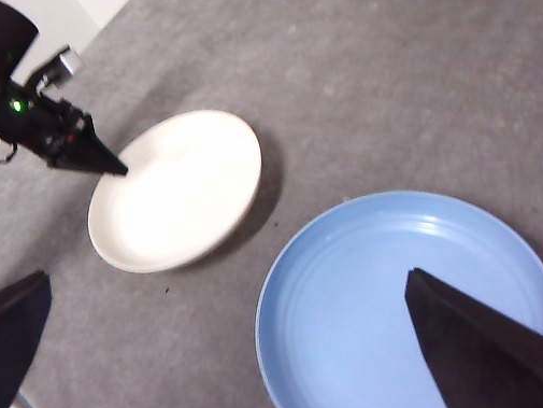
Which way should you move, and how far in each direction, so you point directly at the blue plate at pixel (342, 364)? Measure in centimetres. Digits only. Use signs: + is right and up.
[8.0, -18.1]
Is the white plate at pixel (158, 217) less than 20 centimetres from where the fingers end?
Nope
Suppose you drive the end effector forward by 9 centimetres. Would you still come up short of the blue plate at pixel (342, 364)?
Yep
